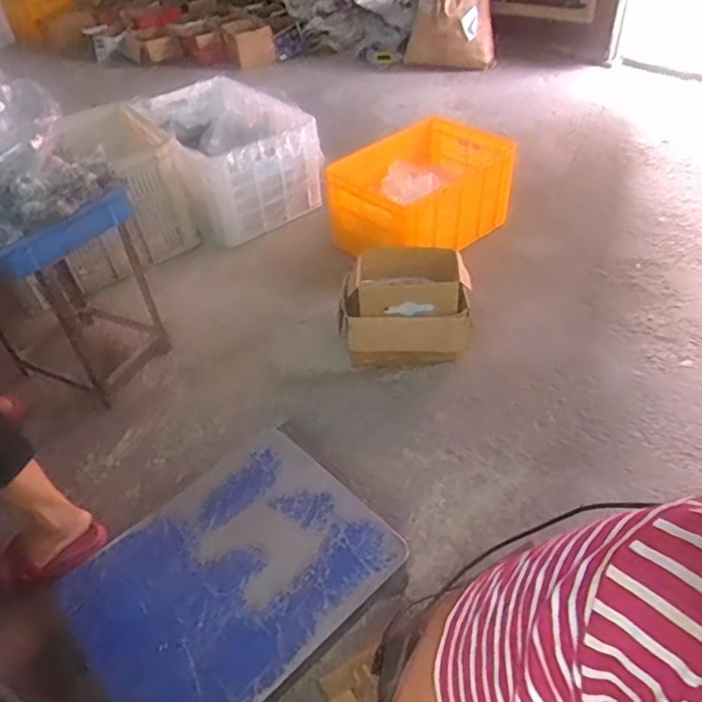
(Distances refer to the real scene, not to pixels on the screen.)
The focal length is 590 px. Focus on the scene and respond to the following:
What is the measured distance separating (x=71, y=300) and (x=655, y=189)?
171.3 cm

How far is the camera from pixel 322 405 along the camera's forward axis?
141.9cm

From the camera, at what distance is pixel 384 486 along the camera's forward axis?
1251 mm

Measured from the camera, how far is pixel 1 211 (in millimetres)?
1049

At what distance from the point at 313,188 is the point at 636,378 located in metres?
1.192

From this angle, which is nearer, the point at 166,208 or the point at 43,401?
the point at 43,401

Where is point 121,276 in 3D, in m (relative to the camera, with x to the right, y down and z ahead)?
(-0.701, -0.229, 1.810)

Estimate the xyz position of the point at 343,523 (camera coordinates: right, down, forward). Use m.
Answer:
(-0.014, 0.307, 1.055)

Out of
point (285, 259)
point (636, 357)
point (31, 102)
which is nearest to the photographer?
point (31, 102)

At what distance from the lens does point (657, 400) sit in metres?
1.320

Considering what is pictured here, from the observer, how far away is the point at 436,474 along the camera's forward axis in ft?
4.109

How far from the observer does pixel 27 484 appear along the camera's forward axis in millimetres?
1087

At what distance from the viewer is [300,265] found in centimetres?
167.6

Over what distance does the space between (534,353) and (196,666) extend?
982 mm

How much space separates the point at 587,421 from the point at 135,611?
981 mm

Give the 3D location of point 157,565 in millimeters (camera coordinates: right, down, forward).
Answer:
(-341, 377, 1046)

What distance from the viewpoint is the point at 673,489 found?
3.876 feet

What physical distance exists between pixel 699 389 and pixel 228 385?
108.0 cm

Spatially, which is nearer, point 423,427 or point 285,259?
point 423,427

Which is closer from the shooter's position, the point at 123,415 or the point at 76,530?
the point at 76,530

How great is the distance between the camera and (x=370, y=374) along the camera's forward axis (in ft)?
4.775

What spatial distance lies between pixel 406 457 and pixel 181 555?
502 millimetres

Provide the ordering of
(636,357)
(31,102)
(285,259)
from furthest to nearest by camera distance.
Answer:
(285,259), (636,357), (31,102)
